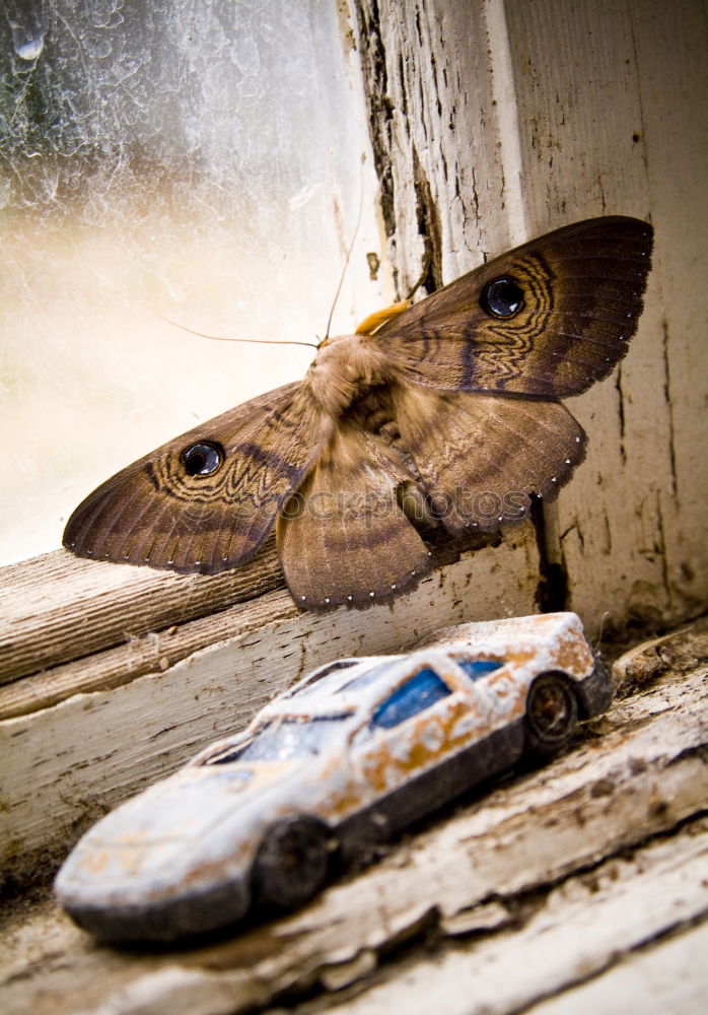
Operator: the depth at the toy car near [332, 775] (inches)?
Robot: 4.8 inches.
